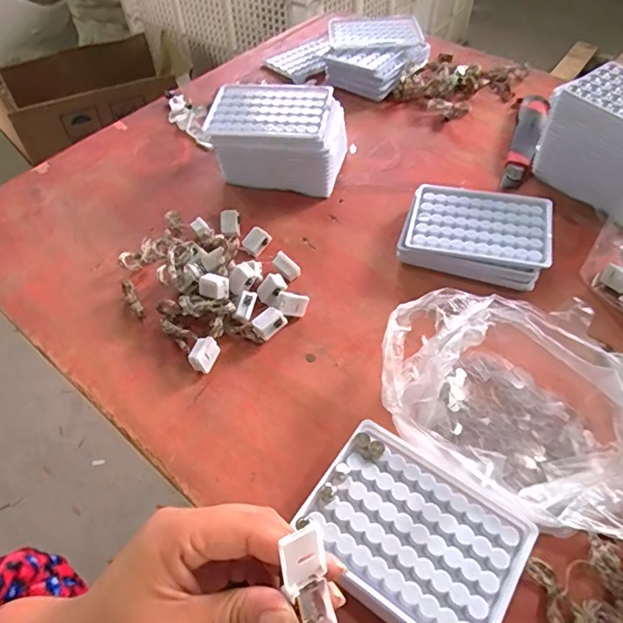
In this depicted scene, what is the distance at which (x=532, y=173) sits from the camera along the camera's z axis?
0.572m

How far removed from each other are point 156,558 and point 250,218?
38.0 cm

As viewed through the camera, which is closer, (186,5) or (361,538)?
(361,538)

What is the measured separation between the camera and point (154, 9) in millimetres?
1341

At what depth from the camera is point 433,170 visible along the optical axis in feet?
1.907

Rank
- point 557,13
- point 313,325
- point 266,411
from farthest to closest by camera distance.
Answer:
point 557,13
point 313,325
point 266,411

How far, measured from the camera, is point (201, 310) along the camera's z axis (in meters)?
0.439

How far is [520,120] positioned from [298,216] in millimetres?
310

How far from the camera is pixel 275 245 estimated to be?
19.98 inches

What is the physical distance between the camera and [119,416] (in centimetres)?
39.9

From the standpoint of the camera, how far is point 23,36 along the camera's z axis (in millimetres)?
2020

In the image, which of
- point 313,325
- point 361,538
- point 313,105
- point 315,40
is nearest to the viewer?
point 361,538

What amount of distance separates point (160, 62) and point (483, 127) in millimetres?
1130

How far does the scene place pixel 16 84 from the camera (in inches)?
48.14

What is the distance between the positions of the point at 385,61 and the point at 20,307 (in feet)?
1.780

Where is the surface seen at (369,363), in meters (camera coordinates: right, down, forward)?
(0.050, 0.045, 0.425)

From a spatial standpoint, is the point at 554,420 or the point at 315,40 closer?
the point at 554,420

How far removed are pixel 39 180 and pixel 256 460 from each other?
44.9cm

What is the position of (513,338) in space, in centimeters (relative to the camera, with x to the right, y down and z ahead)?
(17.0, 2.3, 41.7)

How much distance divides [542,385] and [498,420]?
5.3cm

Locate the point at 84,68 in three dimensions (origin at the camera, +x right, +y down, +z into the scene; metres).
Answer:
(-0.609, -0.653, 1.329)

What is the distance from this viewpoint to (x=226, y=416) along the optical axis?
39.8 cm

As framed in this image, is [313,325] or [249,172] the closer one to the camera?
[313,325]
